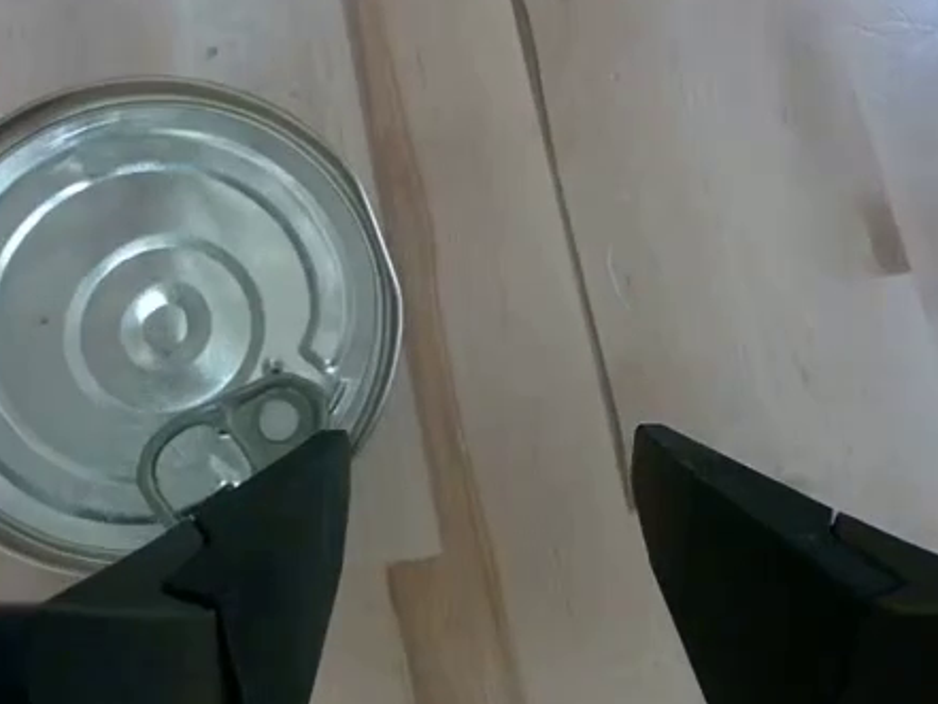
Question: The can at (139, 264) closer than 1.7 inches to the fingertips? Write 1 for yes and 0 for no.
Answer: 0

